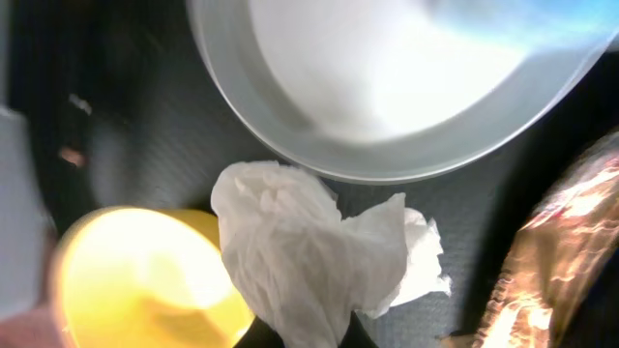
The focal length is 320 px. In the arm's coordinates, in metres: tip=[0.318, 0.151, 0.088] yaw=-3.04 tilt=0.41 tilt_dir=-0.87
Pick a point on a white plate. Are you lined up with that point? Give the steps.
White plate: pixel (387, 77)
Going straight down, the gripper lands at: (344, 217)
Error right in the image ≈ 0.022 m
Error up in the image ≈ 0.078 m
Image right, in the arm's axes = (cos(yaw), sin(yaw)) = (cos(-3.04), sin(-3.04)) = (-0.995, -0.101)
Image up, in the arm's axes = (-sin(yaw), cos(yaw)) = (0.101, -0.995)
Move = error right · image right + error up · image up = 0.022 · (-0.995, -0.101) + 0.078 · (0.101, -0.995) = (-0.014, -0.080) m
Target = tip + move = (0.318, 0.151) + (-0.014, -0.080) = (0.304, 0.071) m
Distance to move = √((-0.014)² + (-0.080)²) = 0.081 m
Lined up (within 0.02 m)? 0.081 ≥ 0.02, so no
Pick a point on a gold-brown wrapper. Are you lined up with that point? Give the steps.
Gold-brown wrapper: pixel (561, 252)
Going straight down, the gripper lands at: (344, 217)
Error right in the image ≈ 0.102 m
Error up in the image ≈ -0.005 m
Image right, in the arm's axes = (cos(yaw), sin(yaw)) = (cos(-3.04), sin(-3.04)) = (-0.995, -0.101)
Image up, in the arm's axes = (-sin(yaw), cos(yaw)) = (0.101, -0.995)
Move = error right · image right + error up · image up = 0.102 · (-0.995, -0.101) + (-0.005) · (0.101, -0.995) = (-0.102, -0.005) m
Target = tip + move = (0.318, 0.151) + (-0.102, -0.005) = (0.216, 0.146) m
Distance to move = √((-0.102)² + (-0.005)²) = 0.102 m
Lined up (within 0.02 m)? 0.102 ≥ 0.02, so no
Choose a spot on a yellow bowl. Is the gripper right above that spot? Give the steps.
Yellow bowl: pixel (146, 281)
Going straight down, the gripper lands at: (344, 217)
Error right in the image ≈ -0.132 m
Error up in the image ≈ -0.051 m
Image right, in the arm's axes = (cos(yaw), sin(yaw)) = (cos(-3.04), sin(-3.04)) = (-0.995, -0.101)
Image up, in the arm's axes = (-sin(yaw), cos(yaw)) = (0.101, -0.995)
Move = error right · image right + error up · image up = -0.132 · (-0.995, -0.101) + (-0.051) · (0.101, -0.995) = (0.126, 0.064) m
Target = tip + move = (0.318, 0.151) + (0.126, 0.064) = (0.444, 0.215) m
Distance to move = √(0.126² + 0.064²) = 0.141 m
Lined up (within 0.02 m)? 0.141 ≥ 0.02, so no
